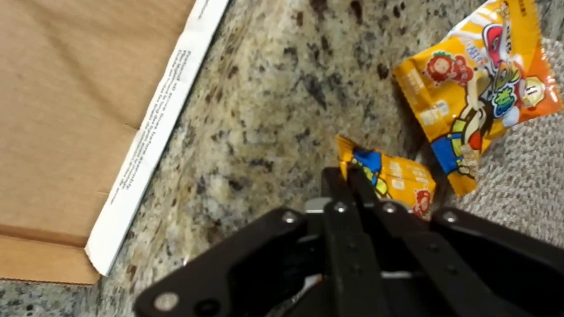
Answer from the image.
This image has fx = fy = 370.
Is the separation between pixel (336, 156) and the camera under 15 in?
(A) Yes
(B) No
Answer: (A)
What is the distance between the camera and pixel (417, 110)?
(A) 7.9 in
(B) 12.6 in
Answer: (A)
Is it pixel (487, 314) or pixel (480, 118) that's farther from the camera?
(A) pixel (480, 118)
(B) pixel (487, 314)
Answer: (A)
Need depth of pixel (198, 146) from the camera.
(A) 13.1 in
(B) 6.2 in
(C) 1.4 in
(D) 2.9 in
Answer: (B)
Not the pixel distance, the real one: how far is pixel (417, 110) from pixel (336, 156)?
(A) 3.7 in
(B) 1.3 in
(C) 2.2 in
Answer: (C)
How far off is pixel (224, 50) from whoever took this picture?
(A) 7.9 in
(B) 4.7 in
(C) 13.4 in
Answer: (A)
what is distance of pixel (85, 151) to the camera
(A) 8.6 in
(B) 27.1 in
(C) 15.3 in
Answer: (A)
